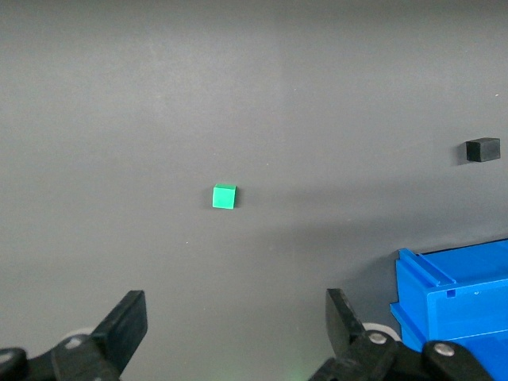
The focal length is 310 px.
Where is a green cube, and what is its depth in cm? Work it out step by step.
Location: (225, 197)
Edges: (222, 209), (225, 184)
Size in pixels = √((225 - 222)² + (209 - 184)²) = 25 px
Physical size ≈ 4.4 cm
Depth = focal length · physical size / size in pixels = 310 · 4.4 / 25 = 54.6 cm
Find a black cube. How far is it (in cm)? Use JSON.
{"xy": [482, 149], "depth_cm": 53.1}
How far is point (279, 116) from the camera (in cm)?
53.8
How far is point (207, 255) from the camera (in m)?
0.591
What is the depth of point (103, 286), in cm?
60.1
